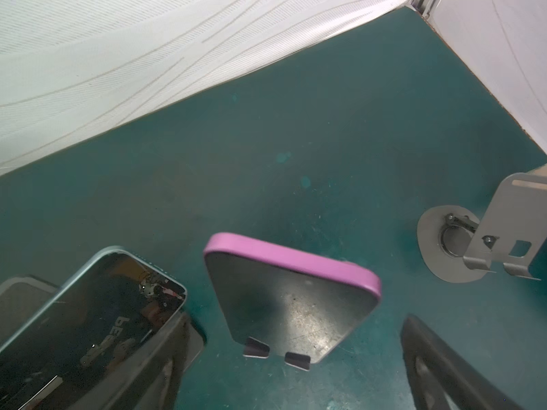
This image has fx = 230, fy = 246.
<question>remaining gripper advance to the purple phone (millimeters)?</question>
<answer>8 mm</answer>
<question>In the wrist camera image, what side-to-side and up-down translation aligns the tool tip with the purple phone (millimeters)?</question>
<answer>right: 1 mm / up: 7 mm</answer>
